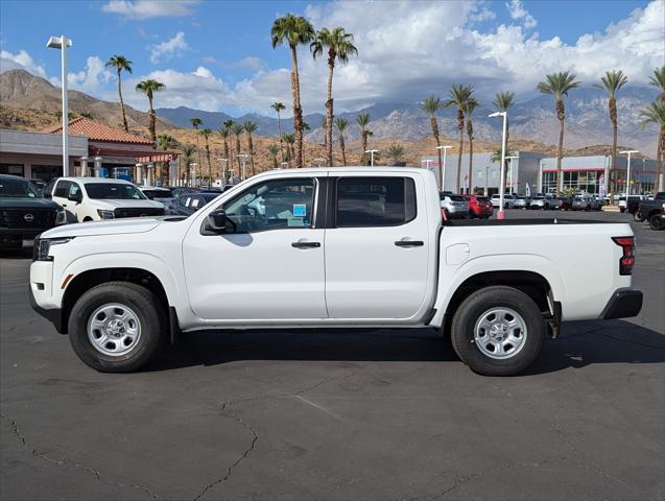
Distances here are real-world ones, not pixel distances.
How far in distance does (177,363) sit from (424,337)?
111 inches

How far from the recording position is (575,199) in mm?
60062

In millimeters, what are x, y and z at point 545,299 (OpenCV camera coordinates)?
(2097, 478, 6148)

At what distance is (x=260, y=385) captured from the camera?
5.55 meters

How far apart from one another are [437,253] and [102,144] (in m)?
38.7

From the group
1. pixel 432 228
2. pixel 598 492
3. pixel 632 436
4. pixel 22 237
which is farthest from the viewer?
pixel 22 237

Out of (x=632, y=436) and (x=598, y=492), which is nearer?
(x=598, y=492)

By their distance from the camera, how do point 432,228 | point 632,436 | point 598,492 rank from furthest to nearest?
point 432,228
point 632,436
point 598,492

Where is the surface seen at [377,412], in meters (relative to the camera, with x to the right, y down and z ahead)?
(0.35, 1.27, 4.89)

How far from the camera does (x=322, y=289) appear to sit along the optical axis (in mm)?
5652

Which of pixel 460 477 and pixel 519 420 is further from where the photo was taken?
pixel 519 420

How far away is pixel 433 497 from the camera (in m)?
3.58

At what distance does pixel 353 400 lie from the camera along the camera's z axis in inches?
203

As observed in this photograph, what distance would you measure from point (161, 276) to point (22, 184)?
1157cm

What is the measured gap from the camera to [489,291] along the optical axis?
574 centimetres

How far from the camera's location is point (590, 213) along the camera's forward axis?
54438 mm

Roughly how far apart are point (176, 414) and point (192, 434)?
43cm

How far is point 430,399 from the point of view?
5.21m

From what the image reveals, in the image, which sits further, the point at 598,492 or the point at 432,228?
the point at 432,228

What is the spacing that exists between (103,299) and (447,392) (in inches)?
126

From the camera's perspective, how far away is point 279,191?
579 centimetres

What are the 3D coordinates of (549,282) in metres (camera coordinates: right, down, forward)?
(1.98, 0.29, 5.70)

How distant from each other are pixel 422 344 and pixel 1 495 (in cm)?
449
